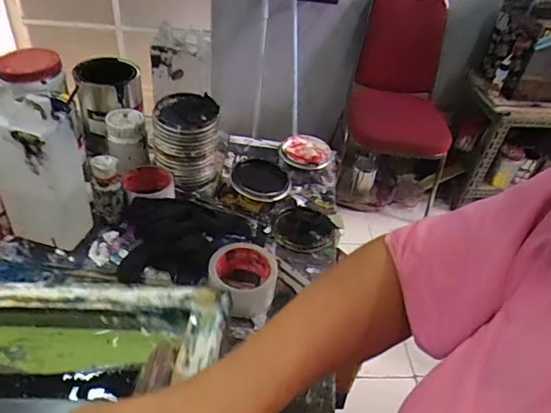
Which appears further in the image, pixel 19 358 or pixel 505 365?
pixel 19 358

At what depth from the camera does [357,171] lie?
2.080 m

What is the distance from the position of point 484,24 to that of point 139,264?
6.581 ft

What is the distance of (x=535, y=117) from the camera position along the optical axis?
1.969m

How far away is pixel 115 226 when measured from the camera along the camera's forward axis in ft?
2.229

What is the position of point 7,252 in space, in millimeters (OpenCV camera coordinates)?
(-379, 66, 645)

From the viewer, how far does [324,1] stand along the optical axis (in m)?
1.873

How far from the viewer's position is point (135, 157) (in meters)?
0.768

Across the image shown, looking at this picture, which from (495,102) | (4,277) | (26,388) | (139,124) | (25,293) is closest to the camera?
(26,388)

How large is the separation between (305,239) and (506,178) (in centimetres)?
169.9

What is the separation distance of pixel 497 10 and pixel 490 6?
42 millimetres

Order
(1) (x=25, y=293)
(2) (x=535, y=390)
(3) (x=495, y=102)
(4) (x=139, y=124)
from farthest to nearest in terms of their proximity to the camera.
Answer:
1. (3) (x=495, y=102)
2. (4) (x=139, y=124)
3. (1) (x=25, y=293)
4. (2) (x=535, y=390)

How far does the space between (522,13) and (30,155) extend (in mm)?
2224

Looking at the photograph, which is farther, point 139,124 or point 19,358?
point 139,124

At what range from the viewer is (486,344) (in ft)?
0.873

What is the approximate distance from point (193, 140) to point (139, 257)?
0.202 metres

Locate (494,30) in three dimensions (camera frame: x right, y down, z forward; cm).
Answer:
(99.3, -79.6, 206.3)

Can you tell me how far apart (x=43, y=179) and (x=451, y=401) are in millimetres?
523

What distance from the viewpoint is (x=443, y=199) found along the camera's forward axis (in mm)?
2246

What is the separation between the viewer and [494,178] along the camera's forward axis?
6.906 feet

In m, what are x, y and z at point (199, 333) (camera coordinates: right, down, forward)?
(-0.073, 0.123, 0.443)

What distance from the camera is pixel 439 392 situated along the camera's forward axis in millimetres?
292

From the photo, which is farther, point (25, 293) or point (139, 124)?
point (139, 124)
